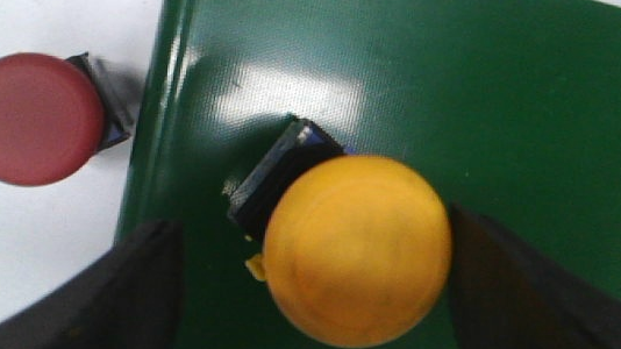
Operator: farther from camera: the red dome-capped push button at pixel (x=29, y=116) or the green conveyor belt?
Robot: The green conveyor belt lies farther out.
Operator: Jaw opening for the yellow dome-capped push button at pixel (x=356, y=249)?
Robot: roughly 4.3 cm
